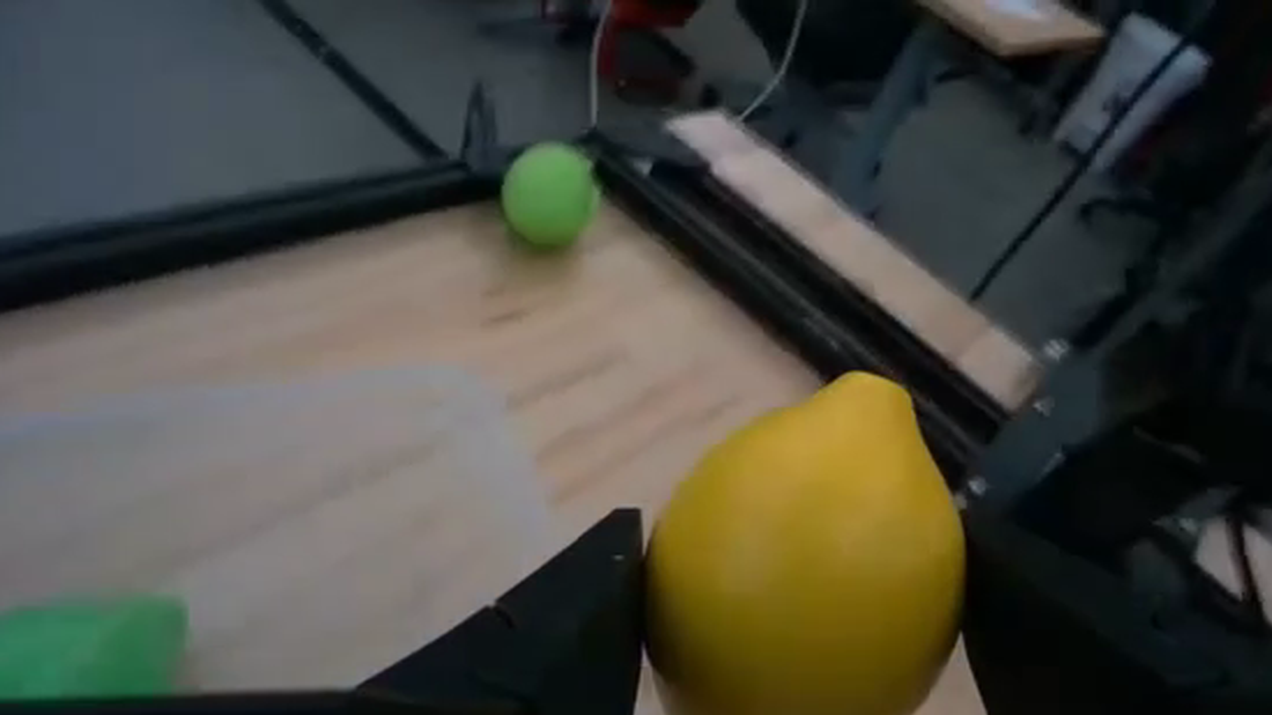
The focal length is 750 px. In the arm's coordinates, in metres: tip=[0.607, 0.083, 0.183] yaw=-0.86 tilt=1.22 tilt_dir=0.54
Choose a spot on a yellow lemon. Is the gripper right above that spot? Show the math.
Yellow lemon: at (801, 588)
Going straight down, the gripper lands at: (800, 554)
Gap right in the image ~ -0.009 m
Gap up in the image ~ -0.018 m
Image right, in the arm's axes = (cos(yaw), sin(yaw)) = (cos(-0.86), sin(-0.86)) = (0.652, -0.758)
Image up, in the arm's axes = (-sin(yaw), cos(yaw)) = (0.758, 0.652)
Move = gap right * image right + gap up * image up = -0.009 * (0.652, -0.758) + (-0.018) * (0.758, 0.652) = (-0.020, -0.005) m
Goal = tip + move = (0.607, 0.083) + (-0.020, -0.005) = (0.587, 0.078) m
Distance to move = sqrt((-0.020)**2 + (-0.005)**2) = 0.021 m
Lined up (within 0.02 m)? 0.021 >= 0.02, so no
